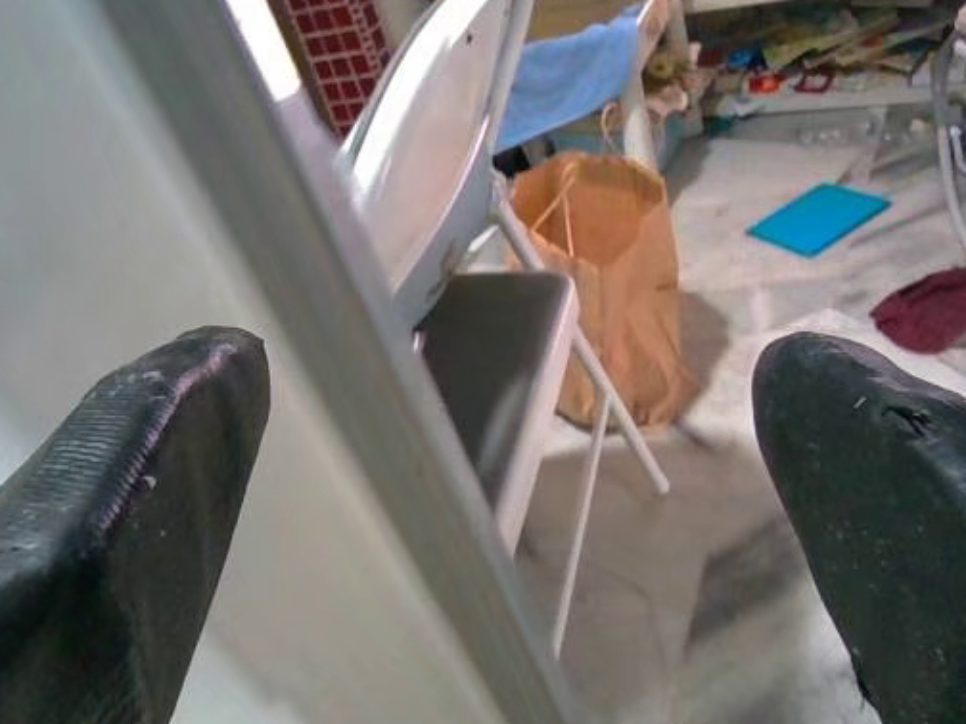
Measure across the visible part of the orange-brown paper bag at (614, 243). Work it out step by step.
Actual span ≈ 38.9 cm
Edge pixels: (566, 154), (693, 387)
Span in the image = sqrt((693 - 566)^2 + (387 - 154)^2) = 265 px
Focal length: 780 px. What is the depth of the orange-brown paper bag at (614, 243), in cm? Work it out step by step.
Distance from the camera = focal length * actual span / span in the image = 780 * 38.9 / 265 = 114.5 cm
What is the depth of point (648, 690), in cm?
83.1
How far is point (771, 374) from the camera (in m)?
0.102
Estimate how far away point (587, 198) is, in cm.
114.4
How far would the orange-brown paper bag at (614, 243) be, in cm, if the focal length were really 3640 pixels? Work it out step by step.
Distance from the camera = focal length * actual span / span in the image = 3640 * 38.9 / 265 = 534.3 cm
